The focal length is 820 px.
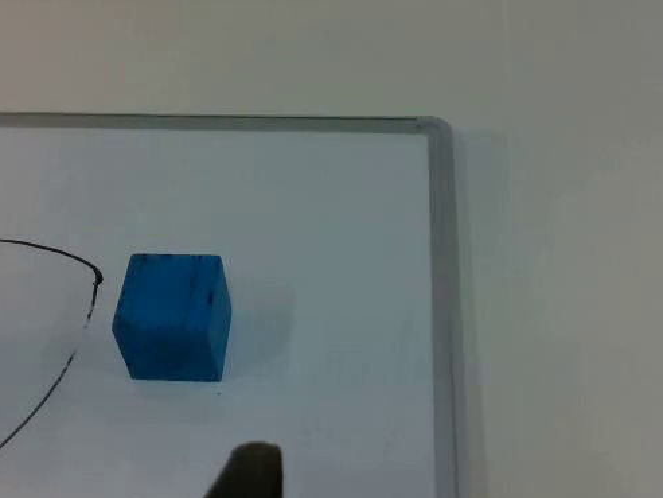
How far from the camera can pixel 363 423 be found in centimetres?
42.3

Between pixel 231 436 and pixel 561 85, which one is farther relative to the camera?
pixel 561 85

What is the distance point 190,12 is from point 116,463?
0.415m

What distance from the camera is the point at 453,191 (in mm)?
538

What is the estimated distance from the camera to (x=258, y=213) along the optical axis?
20.83 inches

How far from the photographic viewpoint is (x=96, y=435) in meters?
0.424

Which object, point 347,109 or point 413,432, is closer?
point 413,432

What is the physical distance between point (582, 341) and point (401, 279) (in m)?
0.107

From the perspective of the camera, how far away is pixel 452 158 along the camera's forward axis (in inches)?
22.05

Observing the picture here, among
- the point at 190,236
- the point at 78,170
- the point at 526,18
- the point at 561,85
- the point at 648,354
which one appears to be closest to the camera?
the point at 648,354

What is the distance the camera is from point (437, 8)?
68.3cm

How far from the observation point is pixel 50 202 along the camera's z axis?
542 millimetres

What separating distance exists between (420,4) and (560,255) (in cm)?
28.7

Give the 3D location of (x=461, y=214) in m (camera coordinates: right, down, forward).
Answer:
(0.083, -0.022, 0.525)

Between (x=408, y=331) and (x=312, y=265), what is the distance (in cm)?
7.5

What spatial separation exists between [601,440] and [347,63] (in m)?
0.348

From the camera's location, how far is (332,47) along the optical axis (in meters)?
0.652

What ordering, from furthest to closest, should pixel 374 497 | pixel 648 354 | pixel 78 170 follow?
pixel 78 170 > pixel 648 354 > pixel 374 497

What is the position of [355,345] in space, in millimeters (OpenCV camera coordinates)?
(14, 54, 456)

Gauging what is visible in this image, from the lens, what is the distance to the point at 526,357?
1.476 feet

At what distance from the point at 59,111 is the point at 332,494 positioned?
36.9 cm

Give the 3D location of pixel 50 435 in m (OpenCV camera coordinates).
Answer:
(-0.147, 0.097, 0.424)

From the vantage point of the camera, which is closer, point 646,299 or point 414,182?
point 646,299
